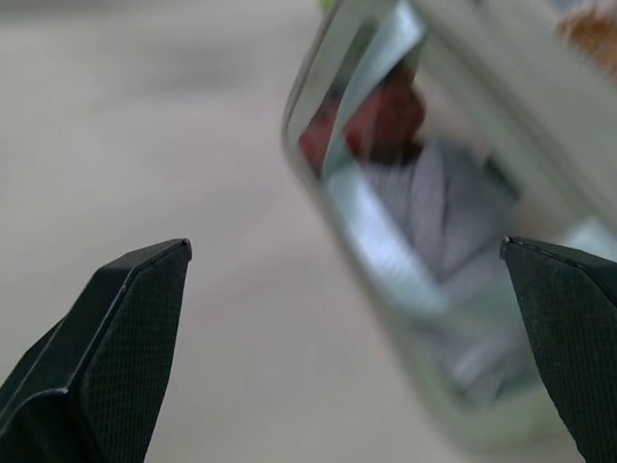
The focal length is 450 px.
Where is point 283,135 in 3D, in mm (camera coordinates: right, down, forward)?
(-18, -69, 329)

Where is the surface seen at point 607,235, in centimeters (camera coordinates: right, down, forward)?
(10.6, 0.1, 16.1)

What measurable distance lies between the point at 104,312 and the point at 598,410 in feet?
0.25

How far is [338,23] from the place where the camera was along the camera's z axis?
9.86 inches

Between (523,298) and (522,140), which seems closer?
(523,298)

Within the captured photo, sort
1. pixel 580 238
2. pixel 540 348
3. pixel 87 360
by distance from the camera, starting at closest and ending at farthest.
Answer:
pixel 87 360 < pixel 540 348 < pixel 580 238

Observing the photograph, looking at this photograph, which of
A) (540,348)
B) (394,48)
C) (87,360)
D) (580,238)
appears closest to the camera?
(87,360)

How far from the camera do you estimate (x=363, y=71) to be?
245mm

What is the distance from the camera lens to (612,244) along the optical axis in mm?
160

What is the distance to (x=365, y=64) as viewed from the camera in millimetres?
242

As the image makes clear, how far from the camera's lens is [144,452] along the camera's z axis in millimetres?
72

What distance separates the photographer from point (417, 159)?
0.29 metres

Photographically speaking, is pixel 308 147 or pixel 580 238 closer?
pixel 580 238

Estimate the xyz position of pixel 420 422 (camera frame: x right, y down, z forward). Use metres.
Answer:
(0.063, 0.107, 0.258)

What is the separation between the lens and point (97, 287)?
0.07 meters

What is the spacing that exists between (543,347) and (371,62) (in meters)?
0.19

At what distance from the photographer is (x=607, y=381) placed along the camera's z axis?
68 mm

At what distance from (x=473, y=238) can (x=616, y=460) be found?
0.670ft

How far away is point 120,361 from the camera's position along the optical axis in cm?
6.5

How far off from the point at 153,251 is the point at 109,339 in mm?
30

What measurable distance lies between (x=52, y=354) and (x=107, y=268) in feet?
0.06

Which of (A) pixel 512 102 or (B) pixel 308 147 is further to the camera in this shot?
(B) pixel 308 147

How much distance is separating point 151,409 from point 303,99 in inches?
9.78
